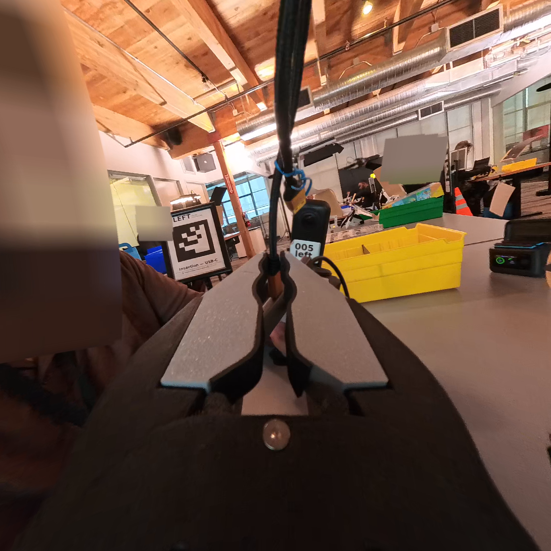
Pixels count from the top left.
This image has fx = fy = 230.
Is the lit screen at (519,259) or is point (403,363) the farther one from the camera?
the lit screen at (519,259)
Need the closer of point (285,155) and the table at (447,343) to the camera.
point (285,155)
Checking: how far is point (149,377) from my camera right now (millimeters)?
65 millimetres
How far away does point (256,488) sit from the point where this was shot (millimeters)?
42 millimetres
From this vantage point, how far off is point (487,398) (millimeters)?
221 millimetres
